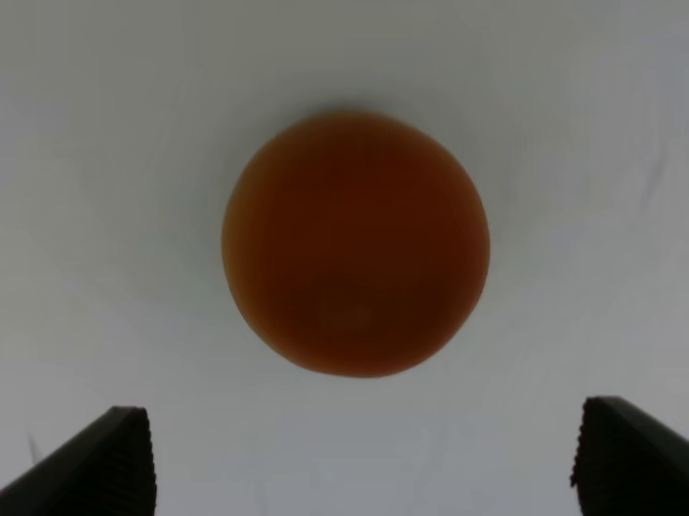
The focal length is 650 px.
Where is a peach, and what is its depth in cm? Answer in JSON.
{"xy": [355, 243], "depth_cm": 14.0}
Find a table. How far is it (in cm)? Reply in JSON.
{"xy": [98, 161], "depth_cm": 17.1}
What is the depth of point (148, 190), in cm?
17.4
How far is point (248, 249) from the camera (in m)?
0.151
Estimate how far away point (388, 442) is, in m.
0.201
